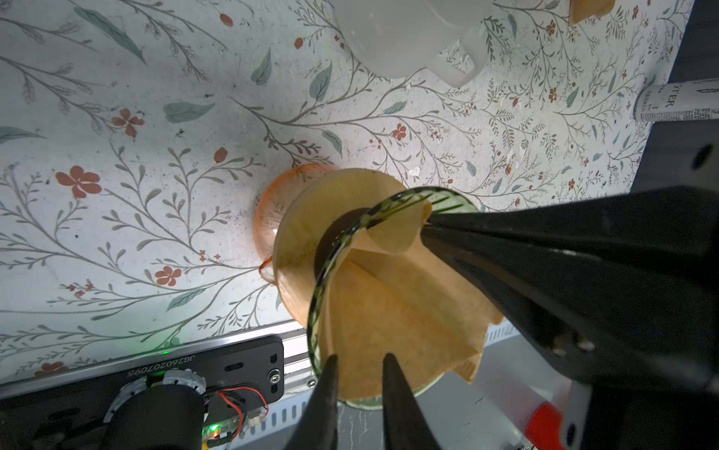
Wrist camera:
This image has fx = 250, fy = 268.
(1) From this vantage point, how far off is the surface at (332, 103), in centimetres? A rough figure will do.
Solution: That's 22 centimetres.
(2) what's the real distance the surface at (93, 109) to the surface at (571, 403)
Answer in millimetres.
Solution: Close to 286 millimetres.
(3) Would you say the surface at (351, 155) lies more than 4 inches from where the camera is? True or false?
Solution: True.
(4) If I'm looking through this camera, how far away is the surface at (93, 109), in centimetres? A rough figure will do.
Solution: 16 centimetres or so.
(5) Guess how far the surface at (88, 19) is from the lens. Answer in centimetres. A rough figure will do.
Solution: About 15 centimetres from the camera.
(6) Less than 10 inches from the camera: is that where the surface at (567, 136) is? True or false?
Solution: False.
